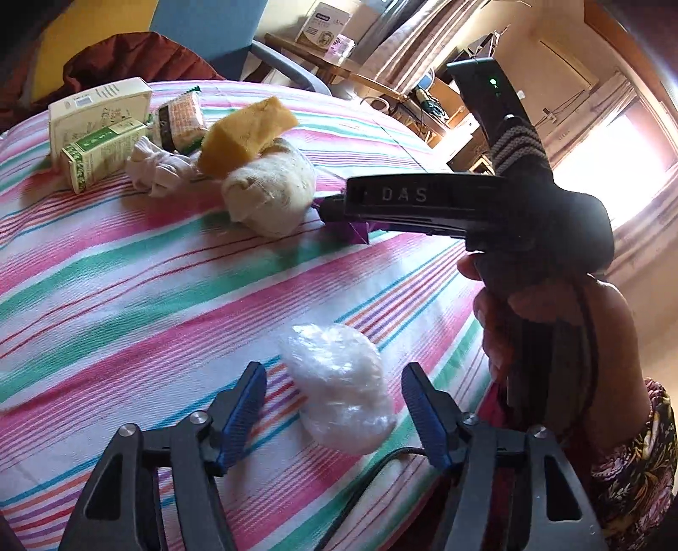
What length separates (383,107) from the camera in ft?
2.798

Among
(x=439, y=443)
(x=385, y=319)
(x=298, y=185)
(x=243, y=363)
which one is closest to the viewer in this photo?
(x=439, y=443)

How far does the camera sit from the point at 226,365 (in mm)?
117

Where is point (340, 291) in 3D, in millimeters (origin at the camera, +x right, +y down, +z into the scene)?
(5, -3, 177)

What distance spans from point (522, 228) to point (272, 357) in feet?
0.426

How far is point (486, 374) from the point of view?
8.50 inches

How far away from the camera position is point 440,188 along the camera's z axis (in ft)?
0.299

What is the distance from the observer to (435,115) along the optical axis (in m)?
1.332

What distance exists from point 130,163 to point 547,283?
24.7cm

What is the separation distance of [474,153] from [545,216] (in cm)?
275.9

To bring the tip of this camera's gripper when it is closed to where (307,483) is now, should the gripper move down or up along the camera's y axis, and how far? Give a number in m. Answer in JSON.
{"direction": "down", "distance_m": 0.059}

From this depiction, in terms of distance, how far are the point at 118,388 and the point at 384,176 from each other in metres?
0.156

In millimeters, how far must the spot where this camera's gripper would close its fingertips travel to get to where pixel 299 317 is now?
36

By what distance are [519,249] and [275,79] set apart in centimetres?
149.4

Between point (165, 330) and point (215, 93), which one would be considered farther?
point (215, 93)

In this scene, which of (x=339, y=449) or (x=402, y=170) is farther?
(x=402, y=170)

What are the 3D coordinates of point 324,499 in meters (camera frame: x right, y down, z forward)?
(-0.004, 0.104, 0.103)

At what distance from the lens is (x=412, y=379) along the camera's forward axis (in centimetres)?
10.6

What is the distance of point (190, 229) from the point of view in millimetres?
143

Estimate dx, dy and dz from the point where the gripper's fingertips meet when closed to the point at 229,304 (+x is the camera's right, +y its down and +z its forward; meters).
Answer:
(-0.056, -0.030, 0.003)

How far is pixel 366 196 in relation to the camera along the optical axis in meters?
0.114

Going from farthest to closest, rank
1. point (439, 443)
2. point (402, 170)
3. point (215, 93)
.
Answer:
1. point (402, 170)
2. point (215, 93)
3. point (439, 443)

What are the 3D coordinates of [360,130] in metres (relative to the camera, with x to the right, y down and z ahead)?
(0.048, -0.282, 0.380)

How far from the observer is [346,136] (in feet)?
1.103

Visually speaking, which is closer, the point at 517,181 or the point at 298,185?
the point at 517,181

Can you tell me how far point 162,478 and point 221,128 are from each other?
0.622 ft

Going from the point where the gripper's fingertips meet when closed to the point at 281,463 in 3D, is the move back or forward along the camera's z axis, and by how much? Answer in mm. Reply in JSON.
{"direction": "back", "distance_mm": 26}
